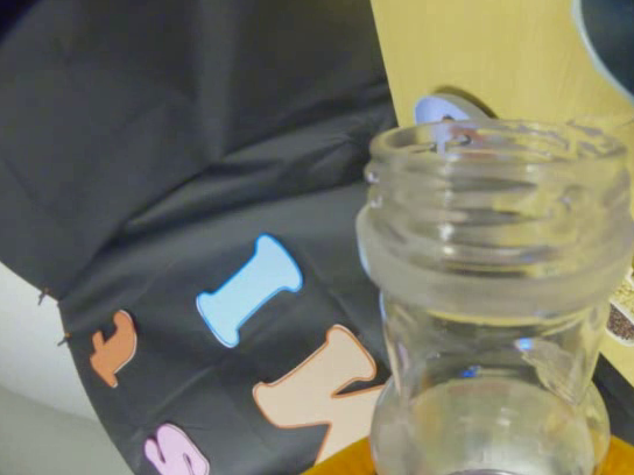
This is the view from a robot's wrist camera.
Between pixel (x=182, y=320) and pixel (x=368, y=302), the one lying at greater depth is pixel (x=182, y=320).
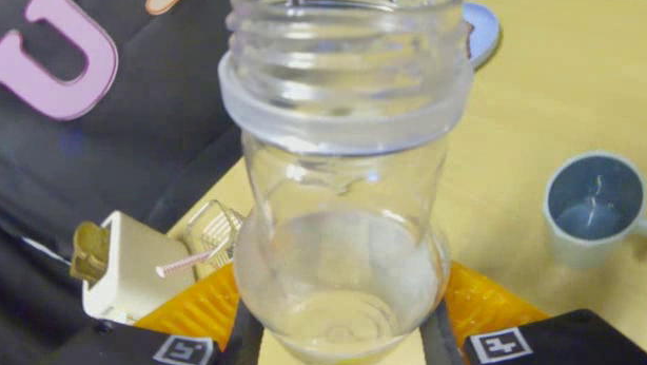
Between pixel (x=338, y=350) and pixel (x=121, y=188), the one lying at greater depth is pixel (x=121, y=188).
